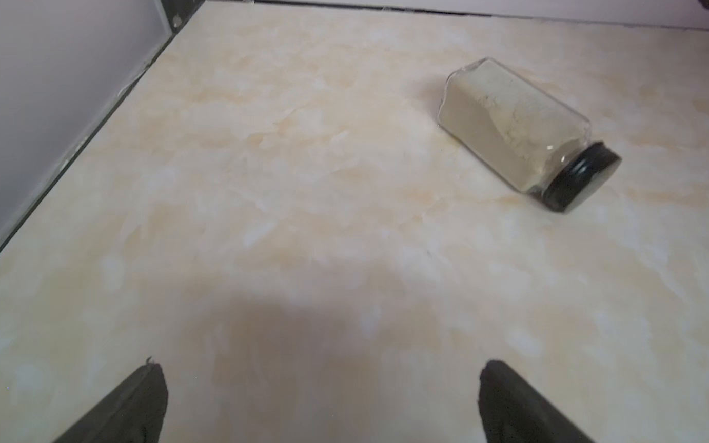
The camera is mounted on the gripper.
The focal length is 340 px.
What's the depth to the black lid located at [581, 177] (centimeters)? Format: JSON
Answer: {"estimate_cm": 20.4}
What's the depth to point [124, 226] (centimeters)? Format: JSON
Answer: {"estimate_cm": 19.7}
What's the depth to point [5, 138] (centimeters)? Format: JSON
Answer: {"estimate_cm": 23.0}
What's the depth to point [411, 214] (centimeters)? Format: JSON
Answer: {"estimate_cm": 21.8}
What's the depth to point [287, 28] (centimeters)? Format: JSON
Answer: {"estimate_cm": 33.0}
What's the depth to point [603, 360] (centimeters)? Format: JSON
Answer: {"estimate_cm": 18.2}
